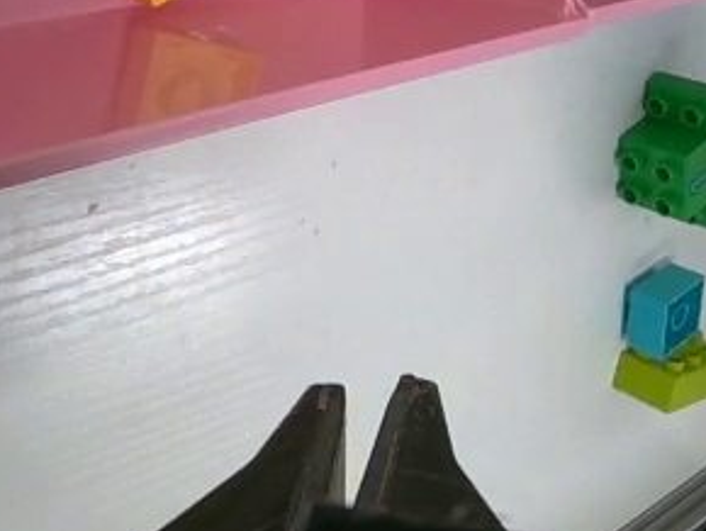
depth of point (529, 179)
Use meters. roughly 0.357 m
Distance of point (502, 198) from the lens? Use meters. roughly 0.351 m
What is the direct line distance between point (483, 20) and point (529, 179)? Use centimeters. roughly 14.6 cm
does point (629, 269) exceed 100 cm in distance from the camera nope
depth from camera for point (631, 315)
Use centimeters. roughly 43.8 cm
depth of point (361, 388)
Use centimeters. roughly 33.4 cm
